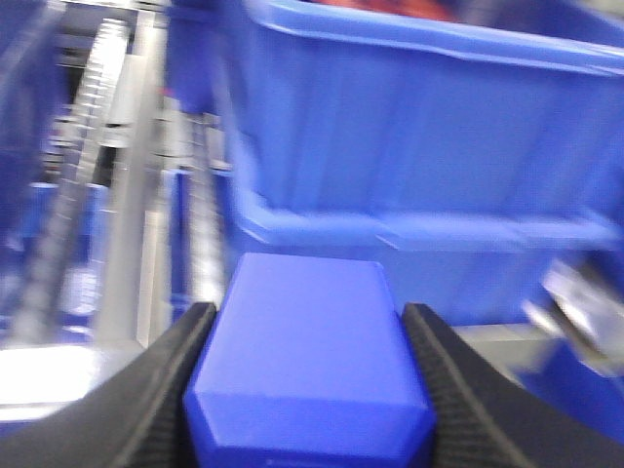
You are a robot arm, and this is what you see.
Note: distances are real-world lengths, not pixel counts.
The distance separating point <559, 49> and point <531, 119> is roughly 0.056 metres.
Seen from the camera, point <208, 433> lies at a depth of 0.075 metres.
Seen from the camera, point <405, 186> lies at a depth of 0.381 metres.
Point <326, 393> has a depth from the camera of 0.081 metres.
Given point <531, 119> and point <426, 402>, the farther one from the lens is point <531, 119>.
